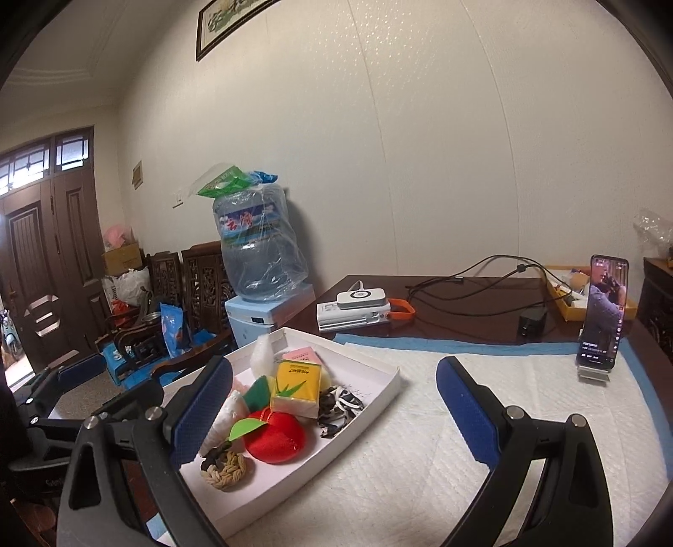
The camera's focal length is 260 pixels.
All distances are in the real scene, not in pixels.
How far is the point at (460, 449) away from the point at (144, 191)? about 239.6cm
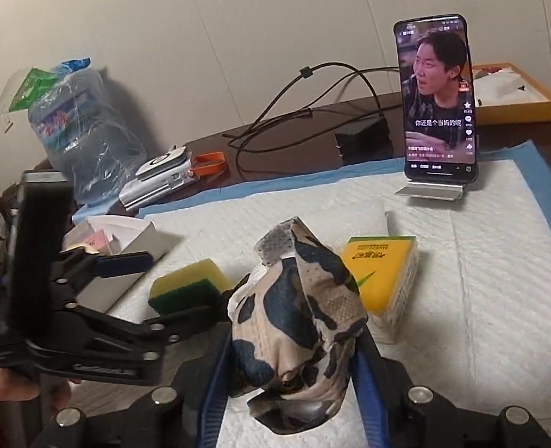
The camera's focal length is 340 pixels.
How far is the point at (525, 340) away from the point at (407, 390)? about 12.9cm
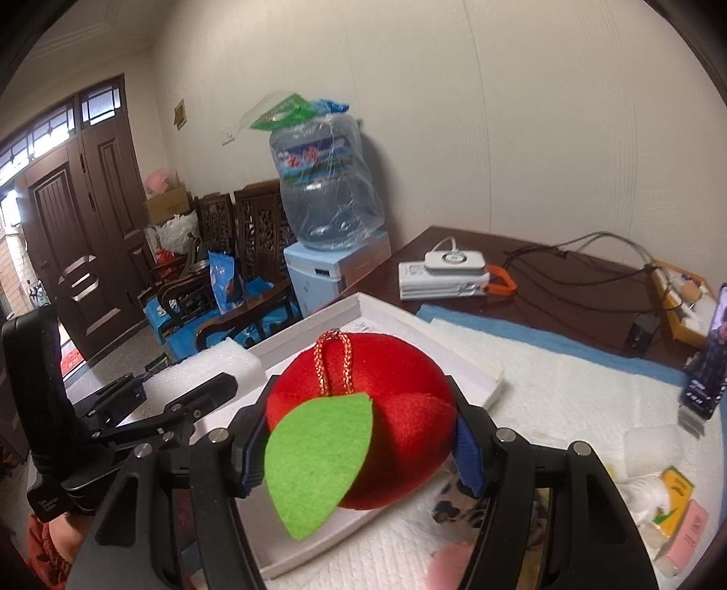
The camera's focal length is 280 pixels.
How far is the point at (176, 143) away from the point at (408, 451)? about 263.7cm
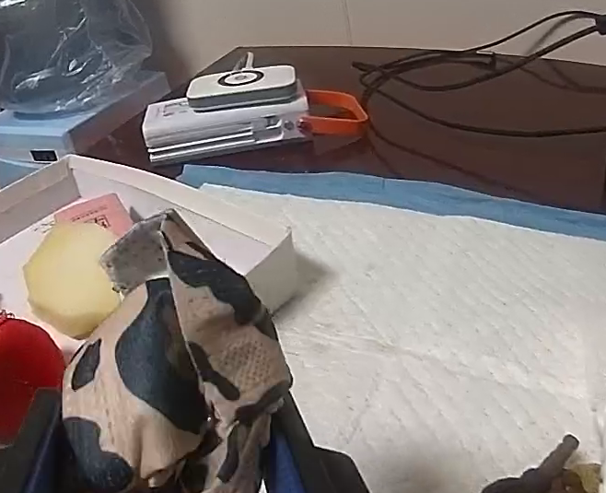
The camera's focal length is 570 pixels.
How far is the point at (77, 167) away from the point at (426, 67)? about 41.8cm
